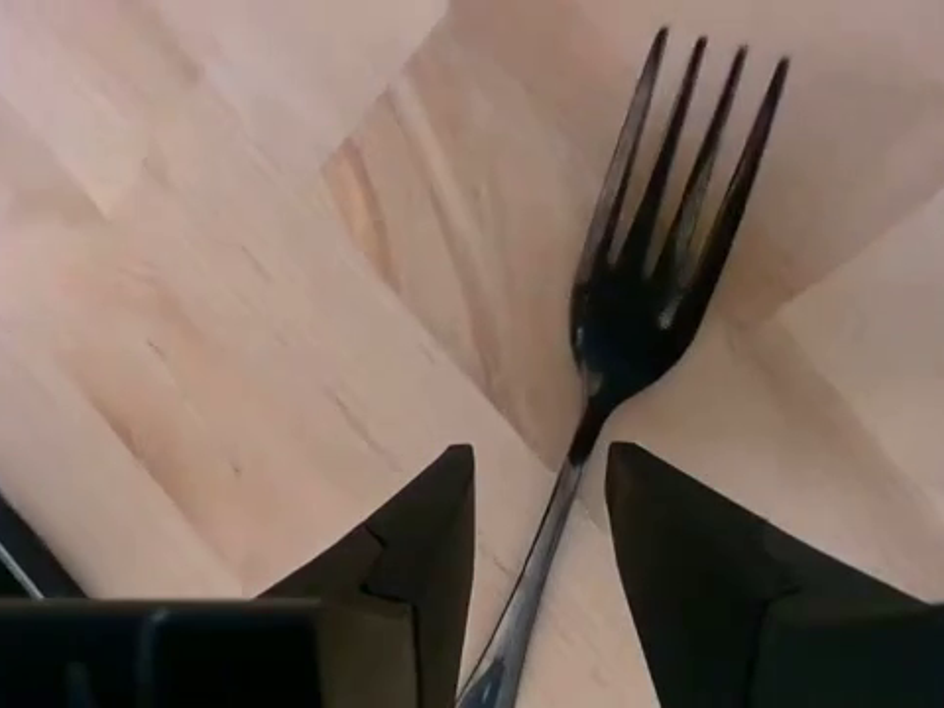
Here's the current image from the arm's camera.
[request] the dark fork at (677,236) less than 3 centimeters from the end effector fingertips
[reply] No
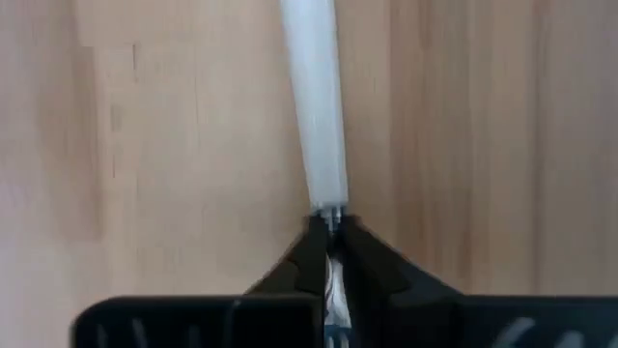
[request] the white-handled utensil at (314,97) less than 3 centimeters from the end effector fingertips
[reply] No
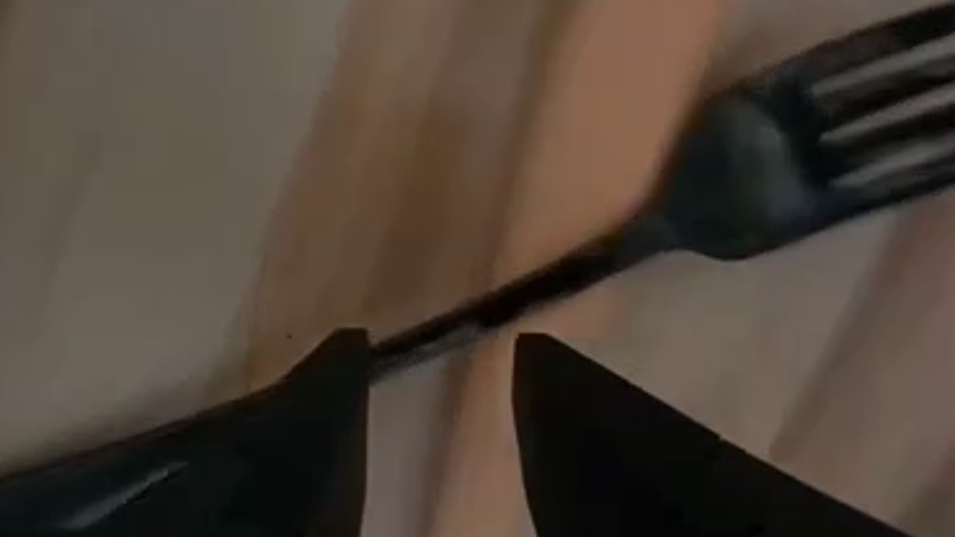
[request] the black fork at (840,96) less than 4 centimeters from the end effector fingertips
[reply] No
